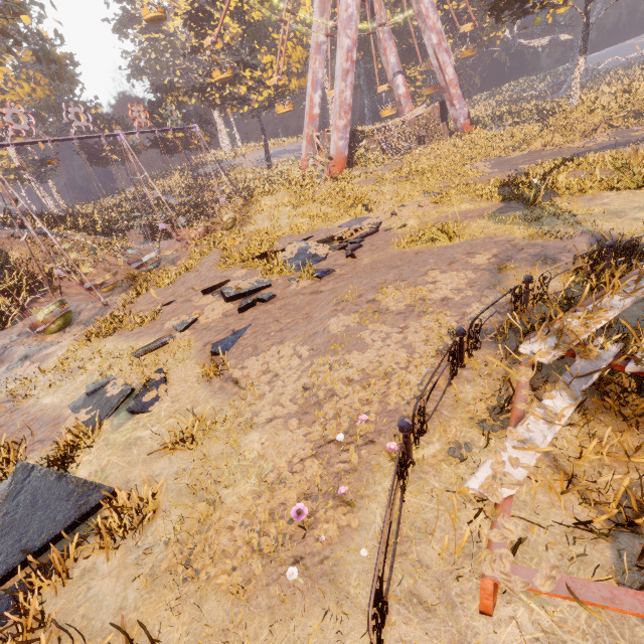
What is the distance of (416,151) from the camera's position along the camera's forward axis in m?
31.3

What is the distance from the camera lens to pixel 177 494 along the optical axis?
4602 mm

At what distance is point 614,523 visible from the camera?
2.77 metres

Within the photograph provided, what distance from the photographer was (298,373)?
5.98 m

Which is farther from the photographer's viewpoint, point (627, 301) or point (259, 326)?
point (259, 326)

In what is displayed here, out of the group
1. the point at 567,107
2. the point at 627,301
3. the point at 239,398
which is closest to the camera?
the point at 627,301

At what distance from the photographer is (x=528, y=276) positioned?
223 inches

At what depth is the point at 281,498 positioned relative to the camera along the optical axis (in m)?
3.89

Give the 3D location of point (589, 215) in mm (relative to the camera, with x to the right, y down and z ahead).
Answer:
(7772, -3088, 9367)

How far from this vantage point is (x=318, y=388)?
547 centimetres

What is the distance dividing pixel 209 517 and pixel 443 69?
3811 cm

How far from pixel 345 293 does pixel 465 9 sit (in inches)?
2469

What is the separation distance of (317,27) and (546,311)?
37.1 meters

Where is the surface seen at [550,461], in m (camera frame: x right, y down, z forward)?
(2.58, 1.57, 3.62)

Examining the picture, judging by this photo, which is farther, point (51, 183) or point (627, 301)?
point (51, 183)

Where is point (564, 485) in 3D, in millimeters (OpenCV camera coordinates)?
(2548, 1722, 3391)

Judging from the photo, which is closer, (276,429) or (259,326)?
(276,429)

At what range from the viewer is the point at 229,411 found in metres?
5.88

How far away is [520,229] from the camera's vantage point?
9.73 meters

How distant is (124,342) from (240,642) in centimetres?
884

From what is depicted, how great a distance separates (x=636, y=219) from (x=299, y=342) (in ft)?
30.9

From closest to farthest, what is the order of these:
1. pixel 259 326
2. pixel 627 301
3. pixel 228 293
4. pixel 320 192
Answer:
1. pixel 627 301
2. pixel 259 326
3. pixel 228 293
4. pixel 320 192

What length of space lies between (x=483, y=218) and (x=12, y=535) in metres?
13.8
